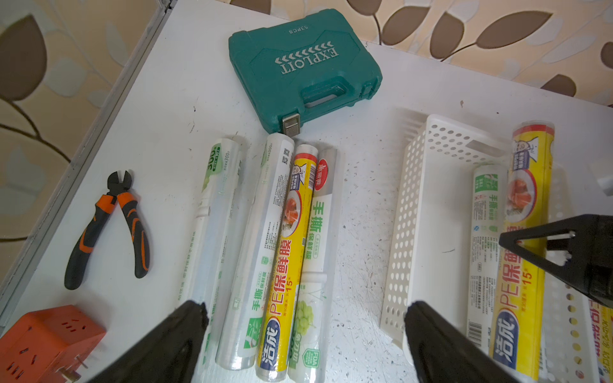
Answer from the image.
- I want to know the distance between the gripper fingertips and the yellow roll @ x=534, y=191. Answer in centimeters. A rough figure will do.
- Approximately 31 centimeters.
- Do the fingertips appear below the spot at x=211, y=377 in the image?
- No.
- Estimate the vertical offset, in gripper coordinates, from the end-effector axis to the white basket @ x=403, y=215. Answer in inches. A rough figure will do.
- Move the gripper 4 inches down.
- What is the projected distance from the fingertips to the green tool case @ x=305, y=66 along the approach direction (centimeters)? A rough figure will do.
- 37 centimeters forward.
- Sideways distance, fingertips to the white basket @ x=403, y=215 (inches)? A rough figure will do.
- About 6 inches to the right, I think.
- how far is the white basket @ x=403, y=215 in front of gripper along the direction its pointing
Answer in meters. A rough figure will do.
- 0.23 meters or so.
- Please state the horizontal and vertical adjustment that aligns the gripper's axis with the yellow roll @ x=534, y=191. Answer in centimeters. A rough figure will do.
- It's 27 centimeters to the right and 3 centimeters down.
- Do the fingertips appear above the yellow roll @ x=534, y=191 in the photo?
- No.
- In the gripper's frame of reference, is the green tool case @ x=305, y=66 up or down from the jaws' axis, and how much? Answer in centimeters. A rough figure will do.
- Move the gripper 10 centimeters up.
